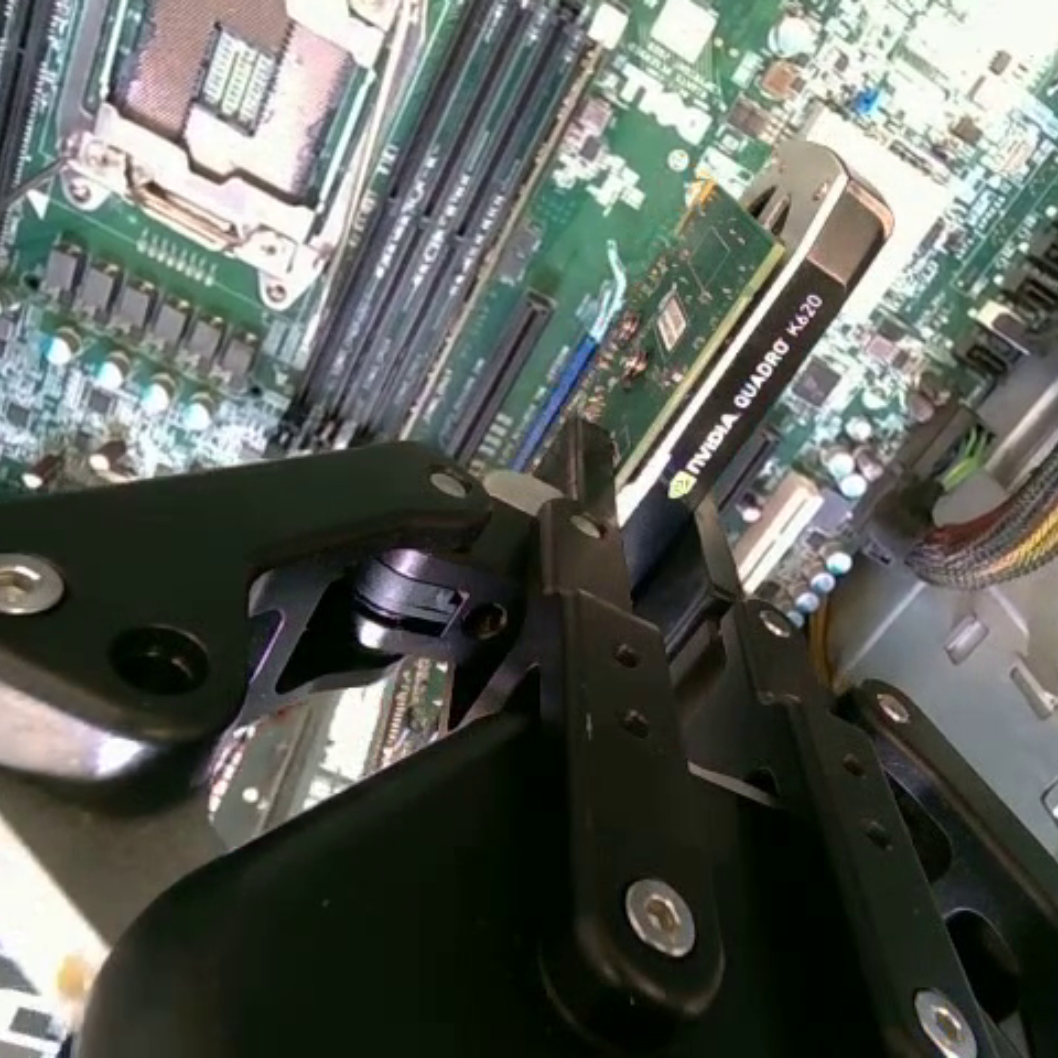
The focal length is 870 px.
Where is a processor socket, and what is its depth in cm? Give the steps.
Location: (225, 126)
Edge pixels: (101, 83), (352, 168)
Apparent span = sqrt((352 - 101)^2 + (168 - 83)^2) = 265 px
Actual span: about 6.6 cm
Depth = focal length * actual span / apparent span = 870 * 6.6 / 265 = 21.7 cm
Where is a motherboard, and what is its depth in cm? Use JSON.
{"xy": [278, 225], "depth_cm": 23.8}
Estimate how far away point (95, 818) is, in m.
0.062
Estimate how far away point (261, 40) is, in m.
0.219
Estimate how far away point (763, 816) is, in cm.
8.8
